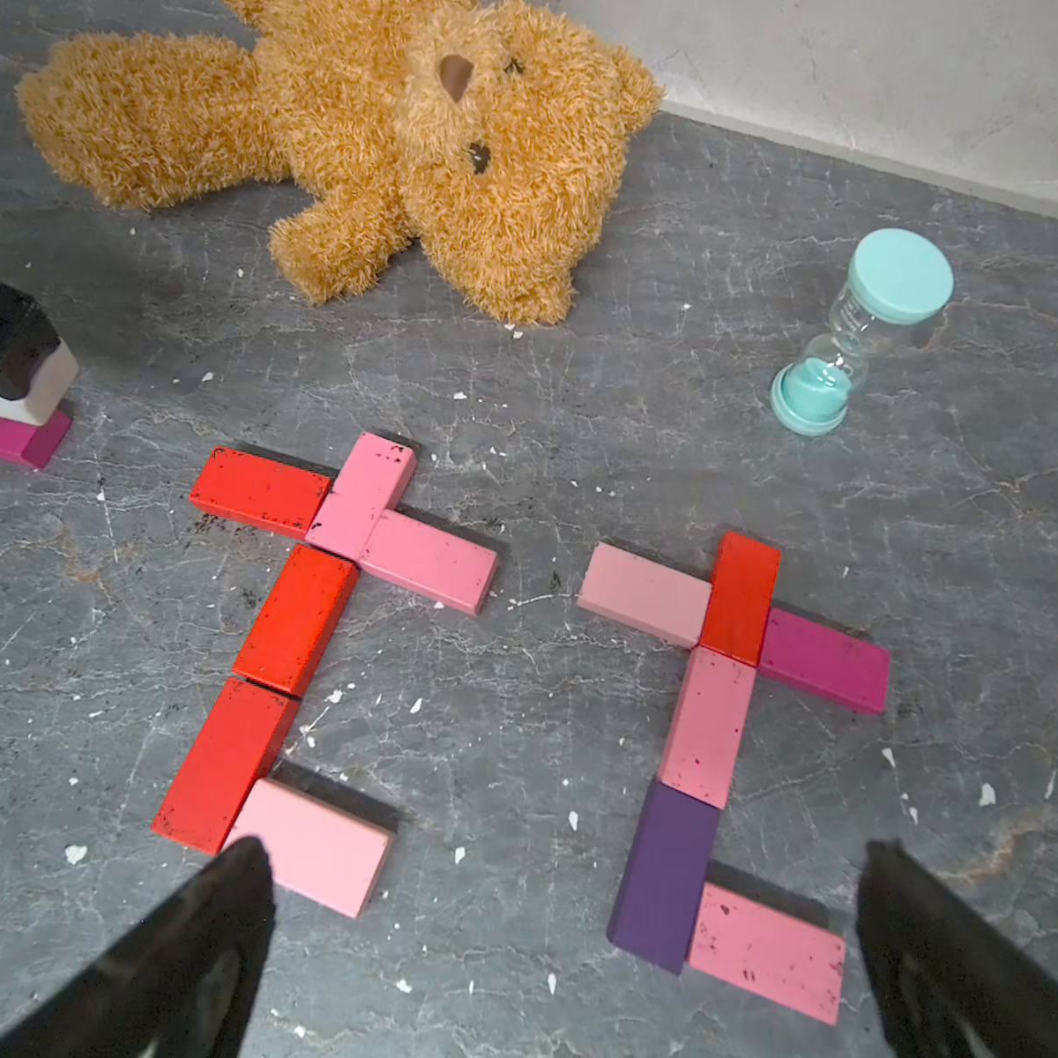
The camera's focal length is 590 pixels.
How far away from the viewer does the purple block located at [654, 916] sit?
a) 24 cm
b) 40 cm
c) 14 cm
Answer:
a
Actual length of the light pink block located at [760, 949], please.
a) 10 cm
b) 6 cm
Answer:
b
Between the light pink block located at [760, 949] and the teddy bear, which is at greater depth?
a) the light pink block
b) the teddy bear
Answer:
b
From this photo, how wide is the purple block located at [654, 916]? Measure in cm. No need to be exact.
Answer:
3 cm.
